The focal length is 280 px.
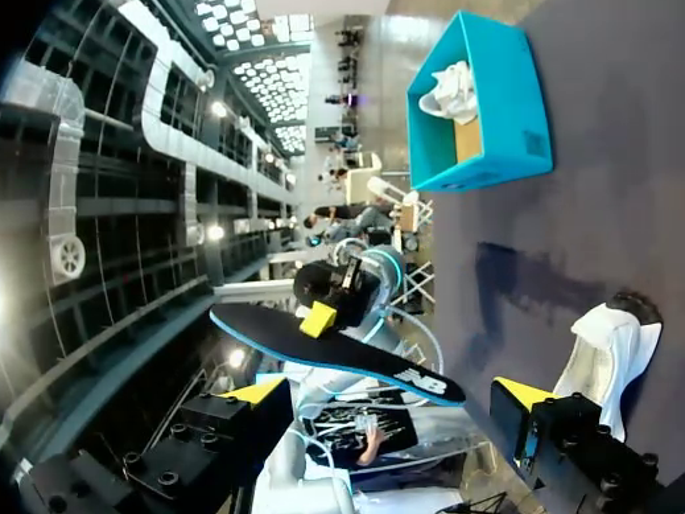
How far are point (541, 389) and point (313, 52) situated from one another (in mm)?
8824

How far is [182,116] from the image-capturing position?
4892 mm

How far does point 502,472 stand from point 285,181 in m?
8.129

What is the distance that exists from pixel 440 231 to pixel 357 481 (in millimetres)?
2723

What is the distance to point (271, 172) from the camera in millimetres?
7869

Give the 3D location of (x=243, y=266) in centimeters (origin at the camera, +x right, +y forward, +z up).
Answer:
(-280.1, 749.1, -21.4)

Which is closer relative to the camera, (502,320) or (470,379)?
(502,320)

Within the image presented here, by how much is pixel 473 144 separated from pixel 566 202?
1.095ft

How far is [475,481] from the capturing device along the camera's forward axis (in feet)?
5.927

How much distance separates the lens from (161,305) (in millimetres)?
4713

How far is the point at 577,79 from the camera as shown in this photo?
23.6cm

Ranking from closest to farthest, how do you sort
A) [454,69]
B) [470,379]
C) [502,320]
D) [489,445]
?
[454,69] → [502,320] → [470,379] → [489,445]

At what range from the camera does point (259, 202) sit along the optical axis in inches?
311.50

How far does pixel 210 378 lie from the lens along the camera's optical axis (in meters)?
5.668

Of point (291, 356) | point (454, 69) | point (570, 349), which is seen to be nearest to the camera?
point (291, 356)

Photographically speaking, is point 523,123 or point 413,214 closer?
point 523,123

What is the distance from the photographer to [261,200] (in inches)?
311.34

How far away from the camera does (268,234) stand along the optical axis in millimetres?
7918

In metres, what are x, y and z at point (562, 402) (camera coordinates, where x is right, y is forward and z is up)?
(0.070, 0.059, -0.047)

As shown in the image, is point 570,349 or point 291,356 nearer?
point 291,356

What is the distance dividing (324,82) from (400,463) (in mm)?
8409

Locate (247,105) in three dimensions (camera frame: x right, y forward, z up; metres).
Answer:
(-2.974, 7.034, 4.470)

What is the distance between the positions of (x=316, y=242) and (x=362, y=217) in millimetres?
698
